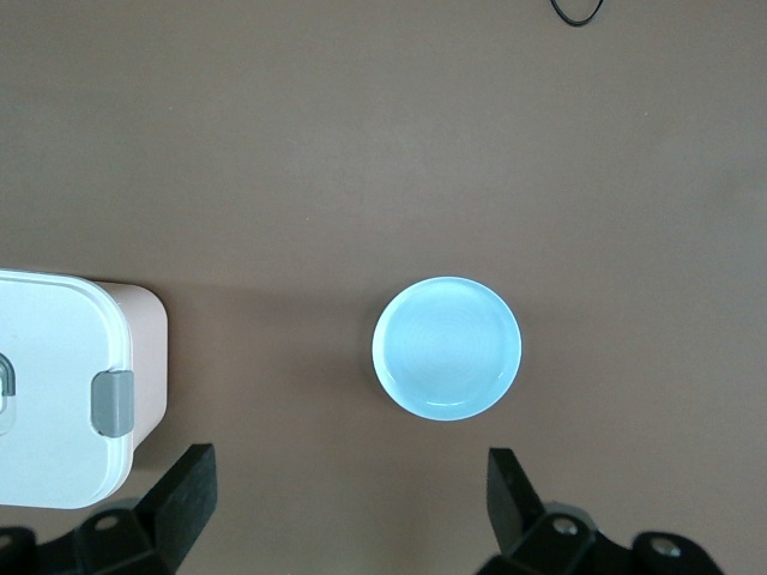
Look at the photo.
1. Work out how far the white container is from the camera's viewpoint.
44.2 cm
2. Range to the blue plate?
58.6 cm
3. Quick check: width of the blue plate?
18.2 cm
